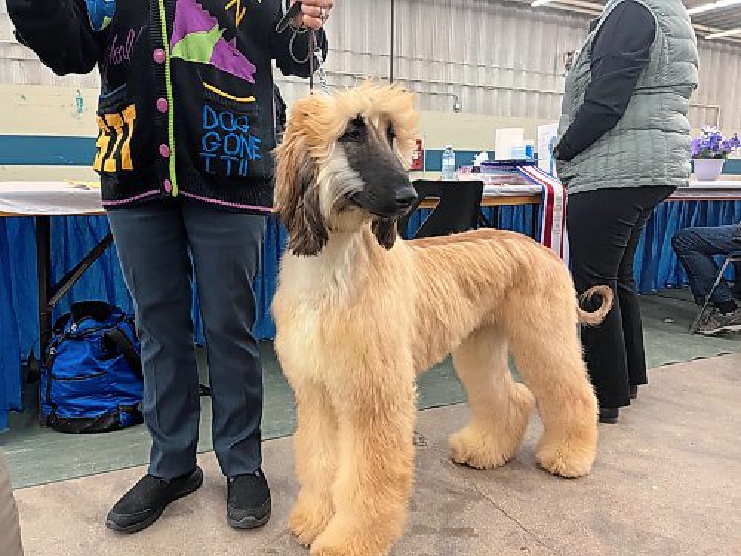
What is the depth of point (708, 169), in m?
3.875
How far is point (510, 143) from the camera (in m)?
4.039
